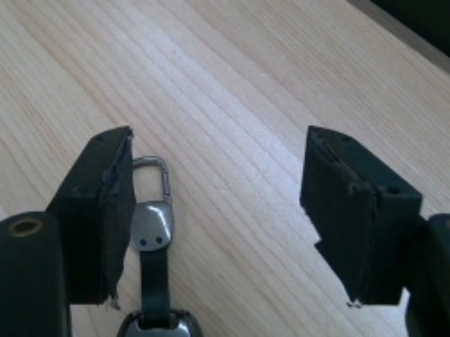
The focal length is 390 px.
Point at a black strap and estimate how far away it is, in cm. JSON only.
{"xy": [153, 259], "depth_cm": 16.2}
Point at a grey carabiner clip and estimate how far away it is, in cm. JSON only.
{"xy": [153, 212], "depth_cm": 16.9}
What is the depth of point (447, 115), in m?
0.183
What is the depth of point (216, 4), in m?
0.213
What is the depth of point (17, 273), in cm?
5.8
